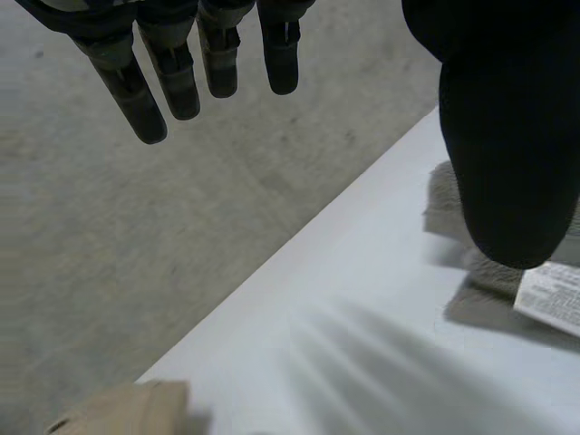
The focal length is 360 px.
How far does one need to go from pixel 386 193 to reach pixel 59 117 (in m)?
0.521

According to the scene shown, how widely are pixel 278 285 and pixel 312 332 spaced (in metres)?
0.170

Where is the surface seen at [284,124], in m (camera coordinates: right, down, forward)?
(-0.013, -0.181, 0.670)

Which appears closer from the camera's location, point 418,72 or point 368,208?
point 368,208

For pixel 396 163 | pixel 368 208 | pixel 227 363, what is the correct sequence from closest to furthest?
pixel 227 363 → pixel 368 208 → pixel 396 163

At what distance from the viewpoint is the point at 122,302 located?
0.595 m

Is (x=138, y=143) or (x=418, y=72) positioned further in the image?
(x=418, y=72)

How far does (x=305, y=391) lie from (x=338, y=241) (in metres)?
0.241

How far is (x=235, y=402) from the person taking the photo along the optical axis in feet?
1.120

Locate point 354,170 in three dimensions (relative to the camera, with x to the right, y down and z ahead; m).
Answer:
(0.129, -0.100, 0.719)

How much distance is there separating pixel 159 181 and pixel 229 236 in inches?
6.04

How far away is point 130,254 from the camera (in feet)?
1.952

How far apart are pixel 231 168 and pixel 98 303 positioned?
0.318 metres

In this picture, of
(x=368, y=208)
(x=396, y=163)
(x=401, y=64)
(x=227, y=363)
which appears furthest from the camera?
(x=401, y=64)

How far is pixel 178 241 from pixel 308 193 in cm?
25.6

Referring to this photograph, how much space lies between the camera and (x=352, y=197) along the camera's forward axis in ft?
2.065

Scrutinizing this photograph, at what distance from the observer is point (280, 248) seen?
0.673 m

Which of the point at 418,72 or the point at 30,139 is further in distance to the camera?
the point at 418,72

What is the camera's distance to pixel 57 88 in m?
0.553

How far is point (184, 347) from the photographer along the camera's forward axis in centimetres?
58.0

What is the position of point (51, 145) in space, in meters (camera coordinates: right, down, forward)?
(-0.376, -0.118, 0.553)

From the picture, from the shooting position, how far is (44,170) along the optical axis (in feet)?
1.810

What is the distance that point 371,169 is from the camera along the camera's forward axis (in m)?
0.702
